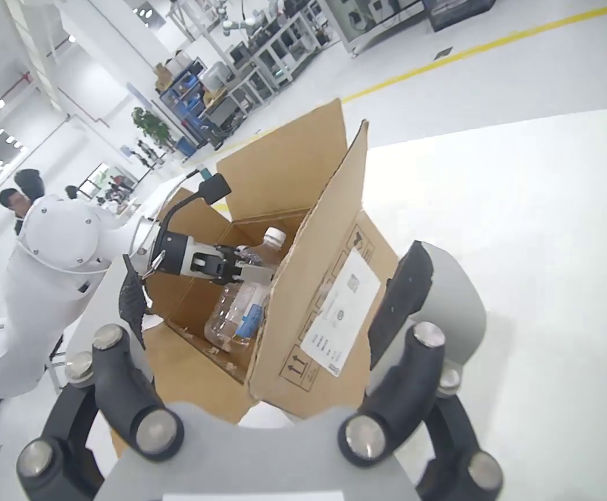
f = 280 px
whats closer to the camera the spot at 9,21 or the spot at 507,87 the spot at 507,87
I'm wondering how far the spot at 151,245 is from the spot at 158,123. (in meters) approx. 5.38m
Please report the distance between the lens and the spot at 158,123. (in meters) approx. 4.56m
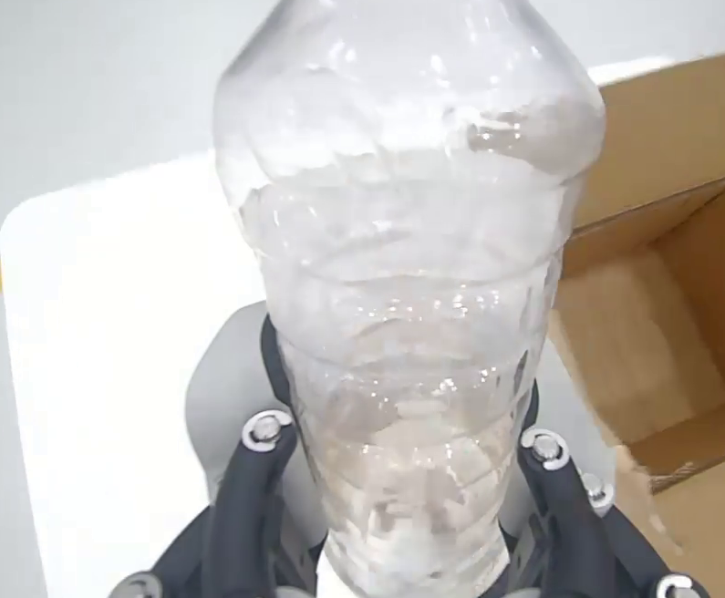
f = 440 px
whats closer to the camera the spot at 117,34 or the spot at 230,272 the spot at 230,272
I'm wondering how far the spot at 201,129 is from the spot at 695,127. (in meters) approx. 1.31m
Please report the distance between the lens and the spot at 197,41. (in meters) approx. 1.47m
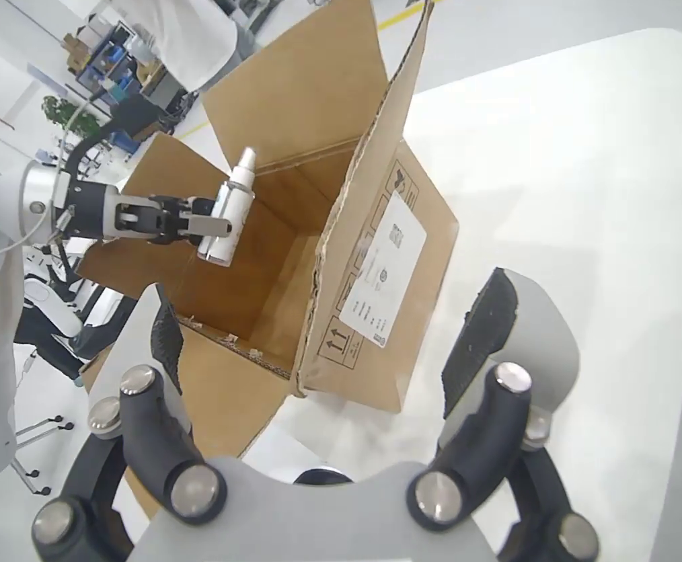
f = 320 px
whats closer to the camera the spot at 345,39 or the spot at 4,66 the spot at 345,39
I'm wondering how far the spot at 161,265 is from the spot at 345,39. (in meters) approx. 0.32m
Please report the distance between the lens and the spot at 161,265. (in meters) approx. 0.38m
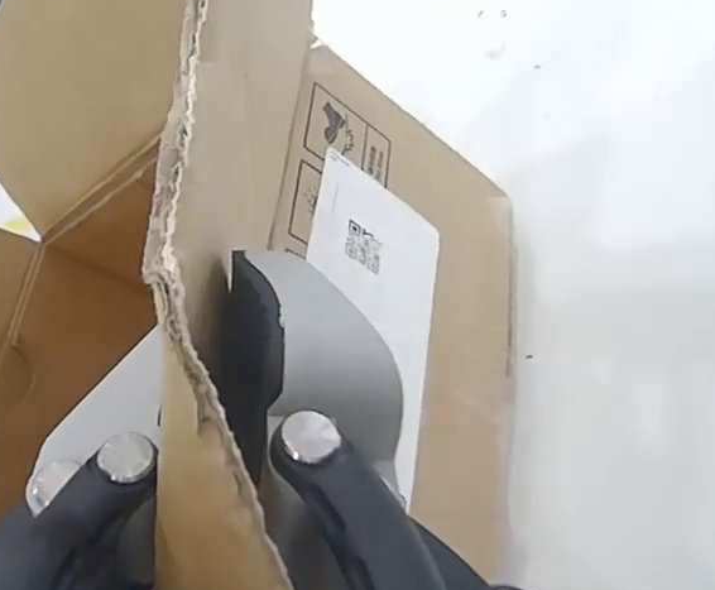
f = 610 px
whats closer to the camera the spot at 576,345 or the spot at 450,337 the spot at 450,337
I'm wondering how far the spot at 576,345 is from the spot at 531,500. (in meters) approx. 0.08m
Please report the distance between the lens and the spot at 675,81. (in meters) approx. 0.34m
